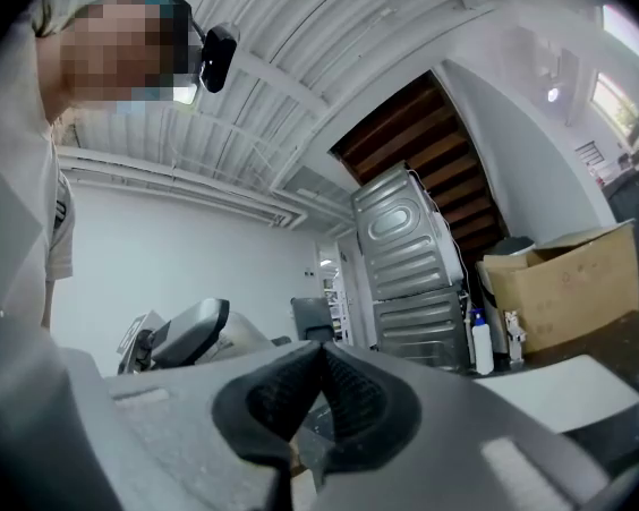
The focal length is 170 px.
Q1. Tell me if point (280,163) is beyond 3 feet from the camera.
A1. yes

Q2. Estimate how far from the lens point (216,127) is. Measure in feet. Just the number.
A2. 4.4

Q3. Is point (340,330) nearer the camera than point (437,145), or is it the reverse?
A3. point (437,145)

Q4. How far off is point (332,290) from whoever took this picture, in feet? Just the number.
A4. 9.4

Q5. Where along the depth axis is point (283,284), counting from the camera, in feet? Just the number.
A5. 7.7

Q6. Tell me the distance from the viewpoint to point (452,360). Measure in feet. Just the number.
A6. 2.1

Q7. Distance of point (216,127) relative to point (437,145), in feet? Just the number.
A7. 7.4

